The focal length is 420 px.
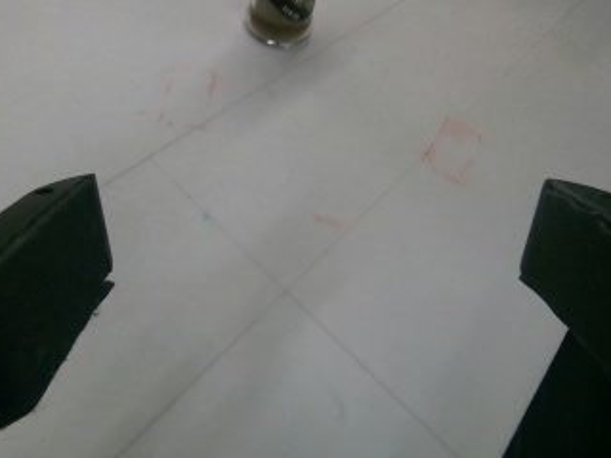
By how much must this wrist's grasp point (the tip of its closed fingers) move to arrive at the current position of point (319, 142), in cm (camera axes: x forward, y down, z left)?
(11.6, -4.2, -0.7)

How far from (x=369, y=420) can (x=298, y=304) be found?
0.175 feet

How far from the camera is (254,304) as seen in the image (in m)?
0.17

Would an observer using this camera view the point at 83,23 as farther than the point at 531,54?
No

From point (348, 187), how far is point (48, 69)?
0.545 ft

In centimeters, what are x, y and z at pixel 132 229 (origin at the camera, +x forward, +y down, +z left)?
(17.7, 0.0, 7.5)

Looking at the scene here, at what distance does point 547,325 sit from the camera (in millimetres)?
201

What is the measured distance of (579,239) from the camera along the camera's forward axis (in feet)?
0.24

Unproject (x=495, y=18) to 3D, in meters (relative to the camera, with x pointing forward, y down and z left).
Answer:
(0.319, -0.161, -0.144)

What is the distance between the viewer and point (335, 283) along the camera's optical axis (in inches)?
7.34

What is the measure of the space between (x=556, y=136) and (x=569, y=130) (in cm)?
1.4

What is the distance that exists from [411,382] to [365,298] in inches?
1.54

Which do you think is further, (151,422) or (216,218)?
(216,218)

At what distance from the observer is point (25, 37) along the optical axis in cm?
21.5

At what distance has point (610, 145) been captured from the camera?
277 millimetres

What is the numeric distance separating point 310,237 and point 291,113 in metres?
0.08

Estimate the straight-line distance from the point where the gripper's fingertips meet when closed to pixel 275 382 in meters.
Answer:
0.08

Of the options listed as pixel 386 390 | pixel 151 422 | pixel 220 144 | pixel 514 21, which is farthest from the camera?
pixel 514 21

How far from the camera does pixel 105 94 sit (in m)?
0.21

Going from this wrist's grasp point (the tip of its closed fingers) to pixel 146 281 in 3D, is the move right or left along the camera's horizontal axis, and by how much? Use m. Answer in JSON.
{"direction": "left", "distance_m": 0.066}

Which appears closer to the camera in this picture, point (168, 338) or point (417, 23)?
point (168, 338)

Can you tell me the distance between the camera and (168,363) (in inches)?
6.11

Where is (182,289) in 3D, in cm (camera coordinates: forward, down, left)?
(16.9, 2.5, 5.1)

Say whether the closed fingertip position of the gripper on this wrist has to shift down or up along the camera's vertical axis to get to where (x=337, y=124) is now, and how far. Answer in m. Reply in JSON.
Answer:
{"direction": "up", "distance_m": 0.053}

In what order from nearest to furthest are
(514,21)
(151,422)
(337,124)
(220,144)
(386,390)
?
1. (151,422)
2. (386,390)
3. (220,144)
4. (337,124)
5. (514,21)

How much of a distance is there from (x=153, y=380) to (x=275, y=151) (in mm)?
122

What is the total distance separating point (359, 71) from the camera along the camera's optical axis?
25.7 cm
